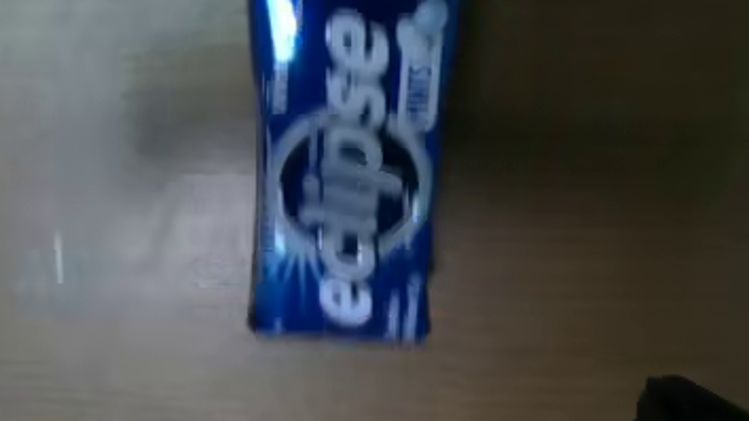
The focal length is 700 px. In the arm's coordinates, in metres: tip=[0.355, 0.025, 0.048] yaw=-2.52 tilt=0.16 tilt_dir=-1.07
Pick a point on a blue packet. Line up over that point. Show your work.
Blue packet: at (350, 155)
Going straight down, the gripper lands at: (320, 256)
Gap right in the picture ≈ 0.005 m
Gap up in the picture ≈ 0.021 m
Picture right, in the arm's axes = (cos(yaw), sin(yaw)) = (cos(-2.52), sin(-2.52)) = (-0.813, -0.582)
Picture up, in the arm's axes = (-sin(yaw), cos(yaw)) = (0.582, -0.813)
Move = gap right × picture right + gap up × picture up = 0.005 × (-0.813, -0.582) + 0.021 × (0.582, -0.813) = (0.008, -0.020) m
Target = tip + move = (0.355, 0.025) + (0.008, -0.020) = (0.363, 0.005) m
Distance to move = √(0.008² + (-0.020)²) = 0.022 m
Already lined up (within 0.02 m)? 0.022 ≥ 0.02, so no
